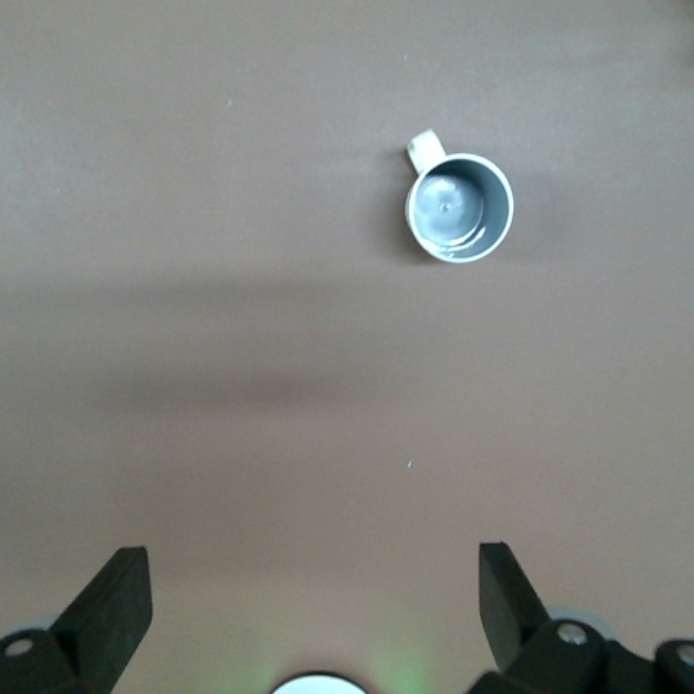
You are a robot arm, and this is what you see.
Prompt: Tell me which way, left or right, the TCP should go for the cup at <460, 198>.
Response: right

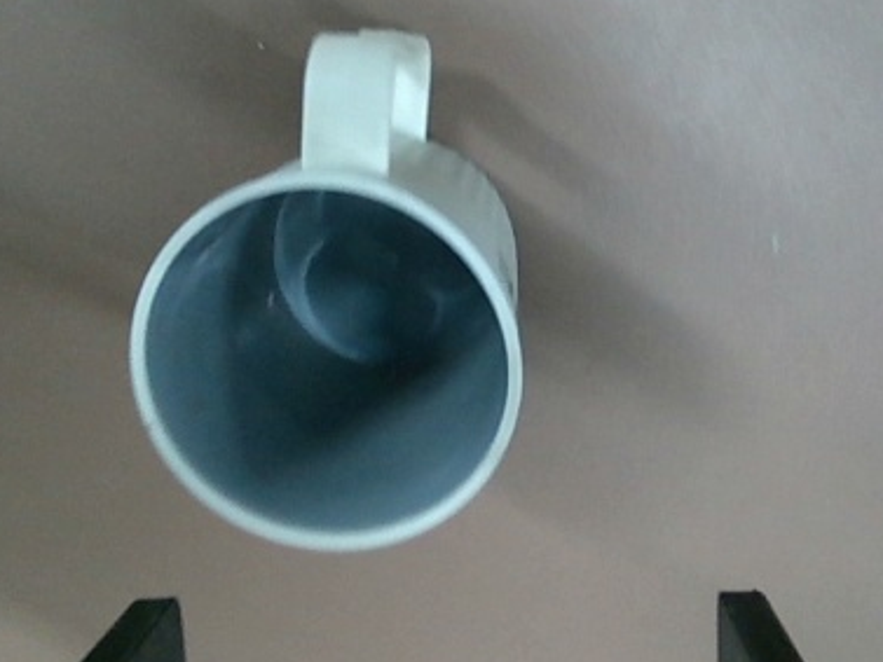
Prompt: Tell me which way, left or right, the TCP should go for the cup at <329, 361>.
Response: left

